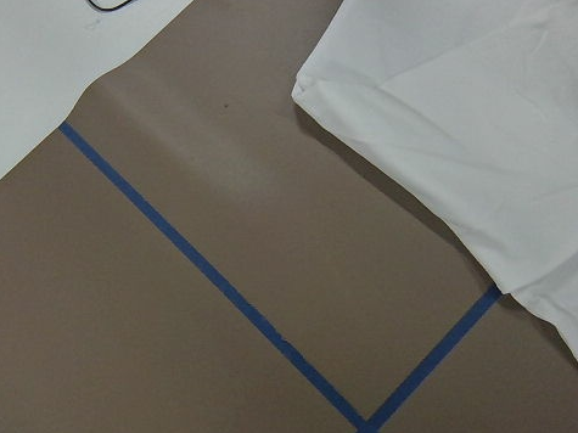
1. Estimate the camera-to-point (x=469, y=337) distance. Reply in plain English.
429 millimeters from the camera.
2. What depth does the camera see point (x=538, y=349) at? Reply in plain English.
Looks like 420 millimeters.
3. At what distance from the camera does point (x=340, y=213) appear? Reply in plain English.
It's 479 millimeters away.
